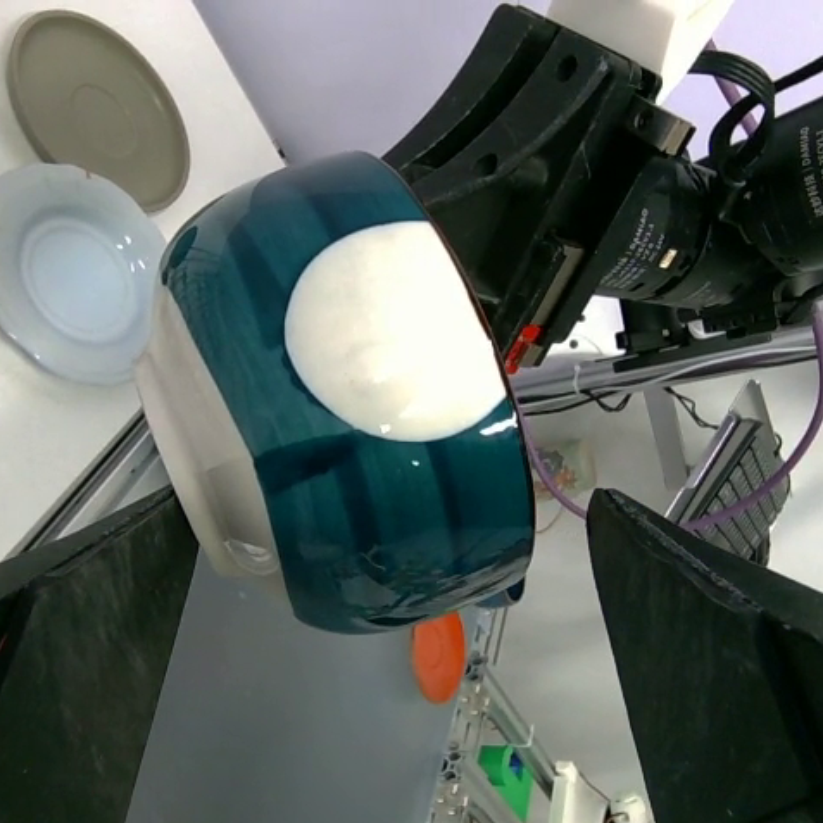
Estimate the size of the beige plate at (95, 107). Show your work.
Physical size ~ 14.0 cm
Edges: (9, 60), (188, 149)
Size in the image = sqrt((188 - 9)**2 + (149 - 60)**2) = 200 px
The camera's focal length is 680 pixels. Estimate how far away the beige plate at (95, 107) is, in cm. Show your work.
Depth = focal length * physical size / size in the image = 680 * 14.0 / 200 = 47.6 cm
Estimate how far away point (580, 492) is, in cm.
95.0
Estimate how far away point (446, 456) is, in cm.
11.4
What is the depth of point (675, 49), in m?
0.19
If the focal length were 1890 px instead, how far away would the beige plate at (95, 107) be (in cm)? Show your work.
Depth = focal length * physical size / size in the image = 1890 * 14.0 / 200 = 132.3 cm
